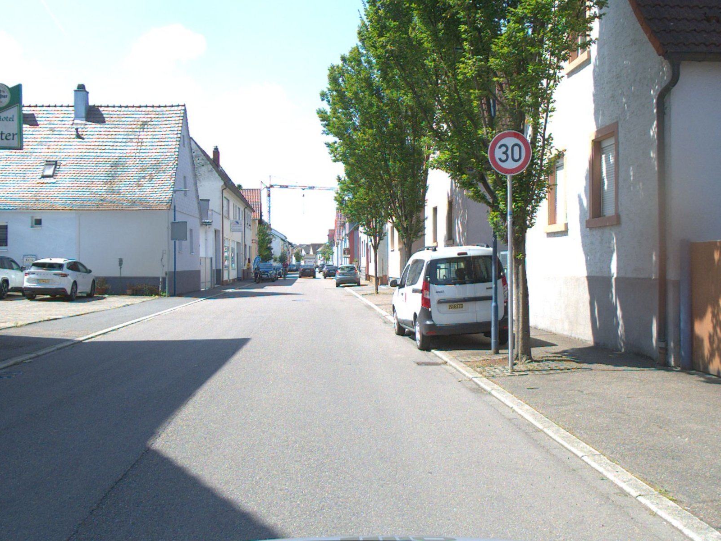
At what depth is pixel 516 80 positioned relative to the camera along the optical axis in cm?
945

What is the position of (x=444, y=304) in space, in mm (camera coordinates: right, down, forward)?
(1514, 577, 13055)

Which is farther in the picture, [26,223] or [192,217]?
[192,217]

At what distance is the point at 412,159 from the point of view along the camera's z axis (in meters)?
22.0

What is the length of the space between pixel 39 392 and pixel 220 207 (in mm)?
43647

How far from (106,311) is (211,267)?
22679 millimetres

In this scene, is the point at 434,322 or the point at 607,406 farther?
the point at 434,322

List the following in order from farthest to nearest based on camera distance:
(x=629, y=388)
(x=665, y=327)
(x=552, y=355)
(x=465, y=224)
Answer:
1. (x=465, y=224)
2. (x=552, y=355)
3. (x=665, y=327)
4. (x=629, y=388)

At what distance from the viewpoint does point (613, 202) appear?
12.6m

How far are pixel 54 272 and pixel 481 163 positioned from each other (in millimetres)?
22510

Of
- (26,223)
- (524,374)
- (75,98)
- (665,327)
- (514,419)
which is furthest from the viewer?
(75,98)

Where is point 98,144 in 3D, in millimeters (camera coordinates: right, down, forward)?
(-13200, -6052, 36681)

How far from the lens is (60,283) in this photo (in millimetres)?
28702

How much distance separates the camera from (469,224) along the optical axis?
23.0 metres

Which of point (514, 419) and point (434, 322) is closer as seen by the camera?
point (514, 419)

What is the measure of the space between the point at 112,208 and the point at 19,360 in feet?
75.6

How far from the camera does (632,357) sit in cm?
1101

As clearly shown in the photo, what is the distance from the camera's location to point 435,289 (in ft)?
42.7

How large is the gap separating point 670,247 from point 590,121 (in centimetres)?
366

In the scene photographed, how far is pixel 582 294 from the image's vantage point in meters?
13.5

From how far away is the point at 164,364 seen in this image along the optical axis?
1131cm

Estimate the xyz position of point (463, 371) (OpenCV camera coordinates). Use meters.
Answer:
(1.50, 1.39, 10.56)

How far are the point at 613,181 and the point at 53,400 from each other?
9.40 metres
